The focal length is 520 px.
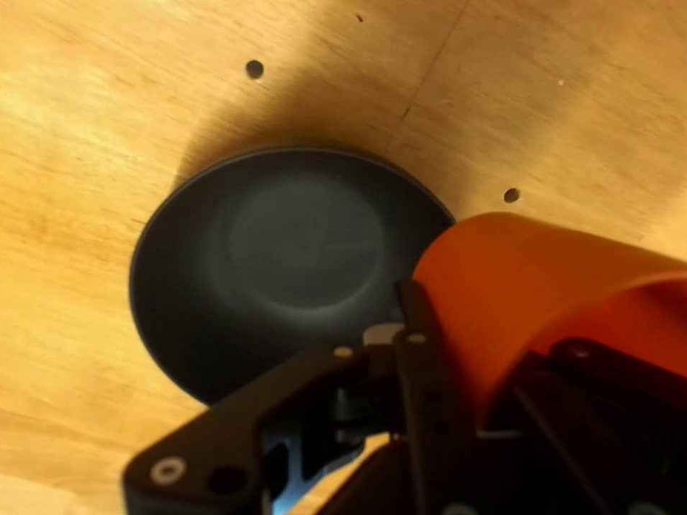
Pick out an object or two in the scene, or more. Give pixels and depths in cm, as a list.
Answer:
- bowl (300,244): 31.4 cm

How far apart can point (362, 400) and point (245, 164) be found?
0.596 feet

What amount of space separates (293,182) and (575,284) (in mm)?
202

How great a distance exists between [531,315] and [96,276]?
286mm

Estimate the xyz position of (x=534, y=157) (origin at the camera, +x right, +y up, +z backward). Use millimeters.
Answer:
(106, 56, -295)

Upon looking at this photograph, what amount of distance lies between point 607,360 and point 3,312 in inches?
13.89

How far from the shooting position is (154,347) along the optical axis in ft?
0.948

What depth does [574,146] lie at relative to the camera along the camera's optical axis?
29.3 centimetres

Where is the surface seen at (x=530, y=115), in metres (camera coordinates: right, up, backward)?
(0.100, 0.076, -0.283)

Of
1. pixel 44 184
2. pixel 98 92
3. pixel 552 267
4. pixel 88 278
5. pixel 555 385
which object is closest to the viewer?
pixel 555 385

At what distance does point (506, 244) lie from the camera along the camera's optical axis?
147 millimetres

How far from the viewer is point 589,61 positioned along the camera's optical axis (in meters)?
0.270

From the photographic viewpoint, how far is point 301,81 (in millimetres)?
269

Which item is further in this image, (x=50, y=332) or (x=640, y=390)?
(x=50, y=332)

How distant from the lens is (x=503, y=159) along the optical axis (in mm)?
295

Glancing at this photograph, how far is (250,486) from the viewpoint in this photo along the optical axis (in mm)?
85

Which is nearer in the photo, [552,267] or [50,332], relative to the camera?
[552,267]

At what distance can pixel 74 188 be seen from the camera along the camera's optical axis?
0.293 meters
